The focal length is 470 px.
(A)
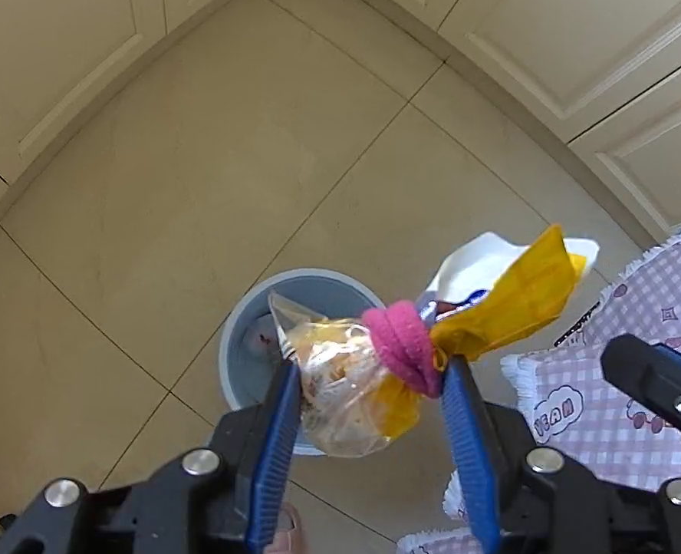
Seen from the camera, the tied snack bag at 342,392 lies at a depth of 5 inches.
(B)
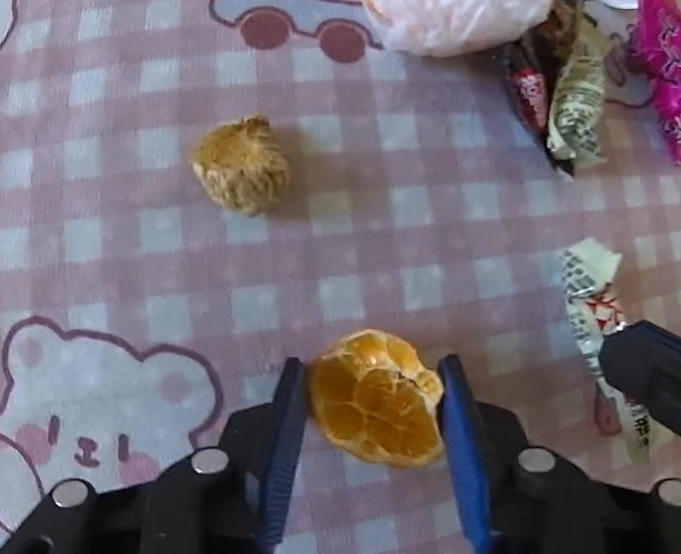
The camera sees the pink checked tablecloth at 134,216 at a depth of 5 inches.
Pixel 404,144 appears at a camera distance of 6 inches.
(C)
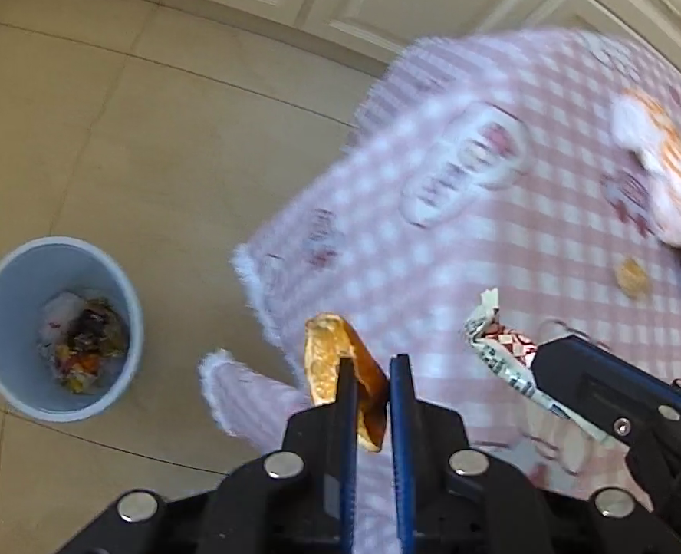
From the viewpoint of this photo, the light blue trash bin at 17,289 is 23 inches away.
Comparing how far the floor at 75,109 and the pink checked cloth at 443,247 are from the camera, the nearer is the pink checked cloth.
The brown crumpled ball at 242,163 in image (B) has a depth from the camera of 4 inches.
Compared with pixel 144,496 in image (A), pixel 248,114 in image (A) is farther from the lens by 34 inches.
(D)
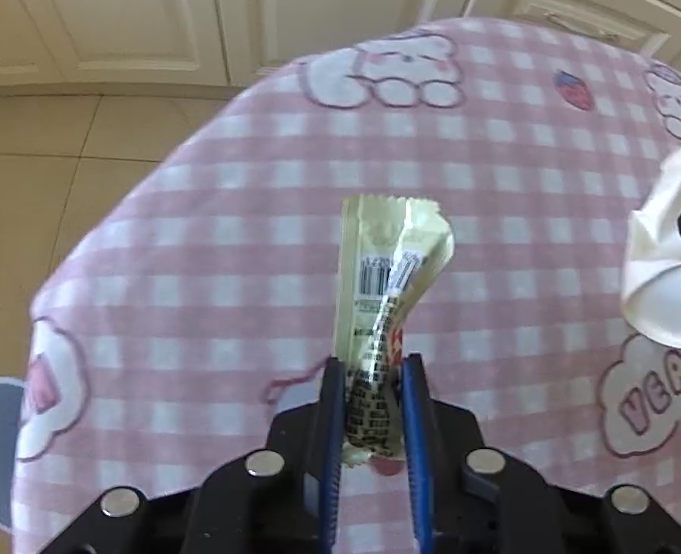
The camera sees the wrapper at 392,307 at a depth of 5 inches.
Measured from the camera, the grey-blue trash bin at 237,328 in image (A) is 24 inches away.
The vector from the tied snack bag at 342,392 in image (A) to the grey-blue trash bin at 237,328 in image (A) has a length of 20 inches.
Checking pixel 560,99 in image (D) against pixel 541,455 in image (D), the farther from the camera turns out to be pixel 560,99 in image (D).
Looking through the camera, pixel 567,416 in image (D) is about 7 inches away.
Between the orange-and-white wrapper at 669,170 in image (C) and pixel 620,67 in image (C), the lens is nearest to the orange-and-white wrapper at 669,170 in image (C).
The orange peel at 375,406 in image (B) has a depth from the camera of 5 inches.
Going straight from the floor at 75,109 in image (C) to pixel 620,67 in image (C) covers 38 inches.
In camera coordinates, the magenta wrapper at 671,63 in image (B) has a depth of 5 inches.
